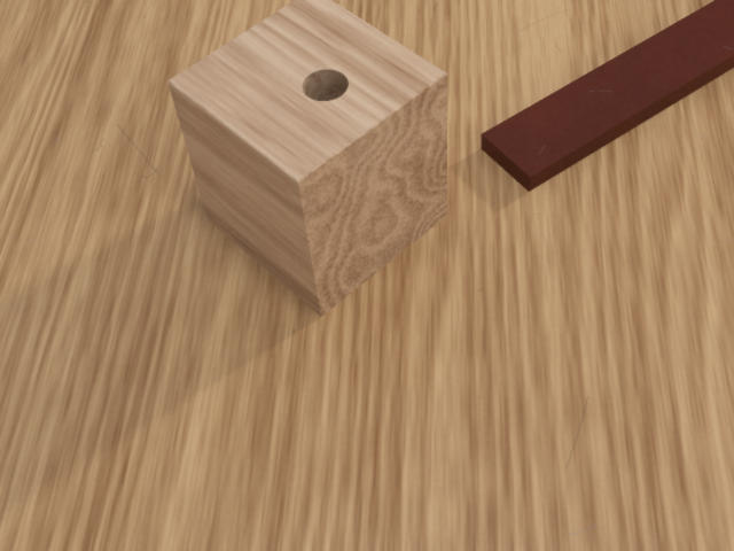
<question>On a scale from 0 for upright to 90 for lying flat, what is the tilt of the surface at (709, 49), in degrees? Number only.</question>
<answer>90</answer>
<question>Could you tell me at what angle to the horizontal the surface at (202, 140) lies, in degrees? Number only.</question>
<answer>90</answer>
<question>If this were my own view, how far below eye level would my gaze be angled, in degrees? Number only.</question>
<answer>53</answer>
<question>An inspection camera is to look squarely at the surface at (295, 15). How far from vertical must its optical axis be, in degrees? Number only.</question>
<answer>0</answer>
